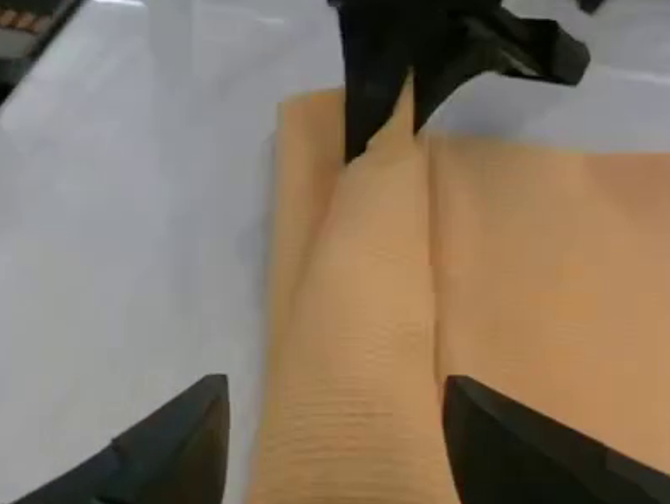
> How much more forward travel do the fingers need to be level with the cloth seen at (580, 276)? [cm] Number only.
15.0
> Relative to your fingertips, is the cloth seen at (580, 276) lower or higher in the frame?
higher
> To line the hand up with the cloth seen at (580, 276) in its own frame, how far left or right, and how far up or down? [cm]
12.7 to the right, then 2.3 down
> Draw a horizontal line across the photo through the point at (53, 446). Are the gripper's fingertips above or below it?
above
